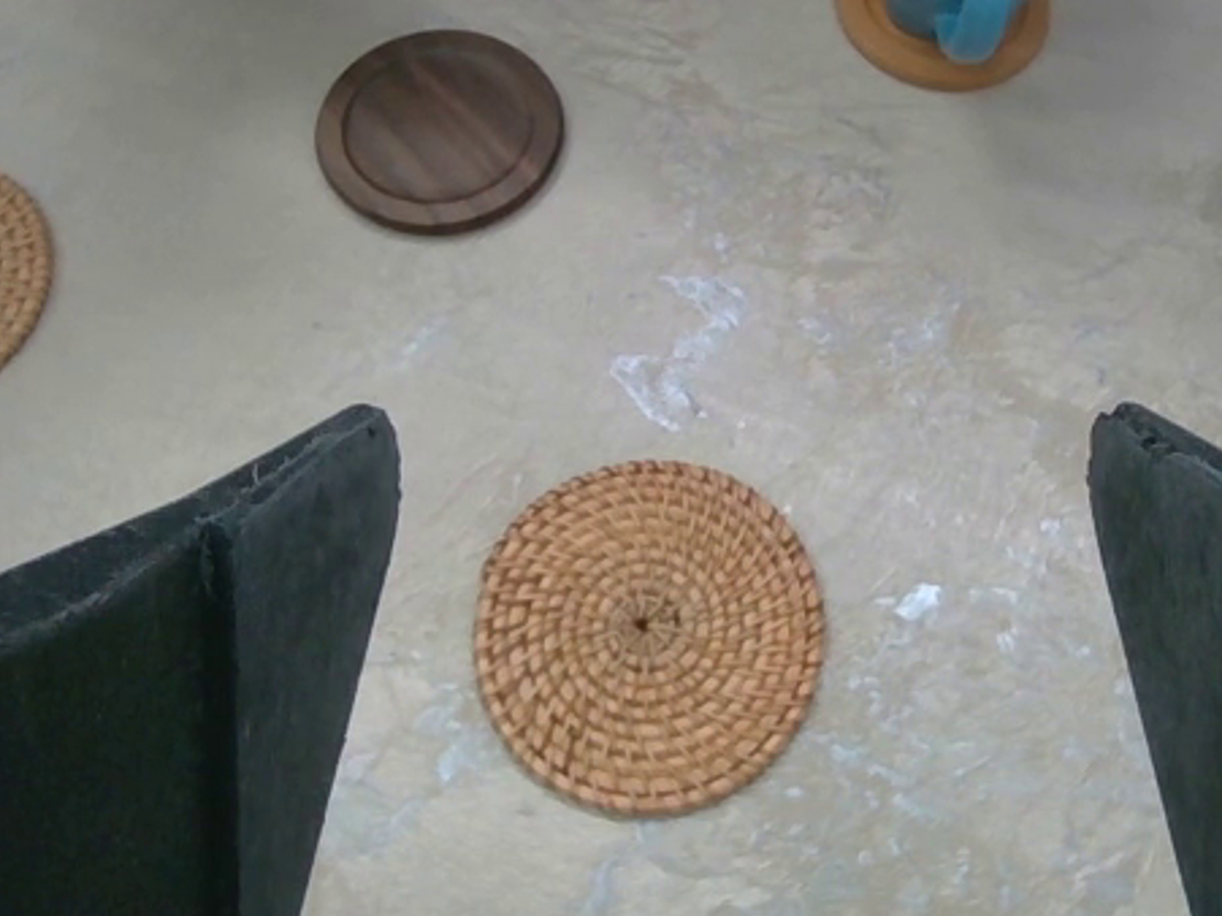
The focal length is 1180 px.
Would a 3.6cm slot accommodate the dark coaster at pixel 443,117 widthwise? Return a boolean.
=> false
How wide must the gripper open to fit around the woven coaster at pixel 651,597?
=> 10.5cm wide.
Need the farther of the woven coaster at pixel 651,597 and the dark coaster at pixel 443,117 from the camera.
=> Probably the dark coaster.
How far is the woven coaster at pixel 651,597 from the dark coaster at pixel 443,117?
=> Roughly 19.4cm in a straight line.
